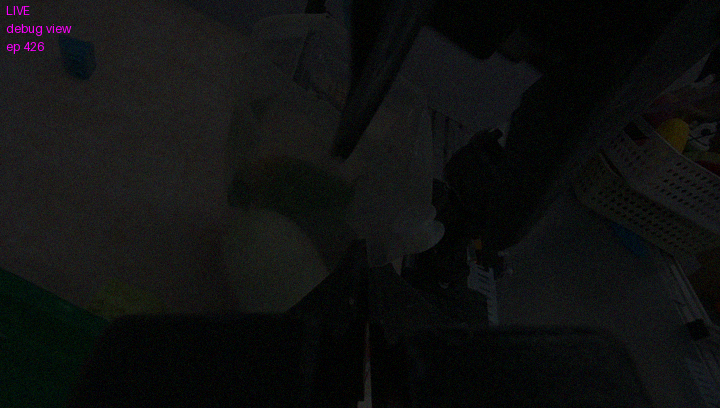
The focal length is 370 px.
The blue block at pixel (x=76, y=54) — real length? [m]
0.044 metres
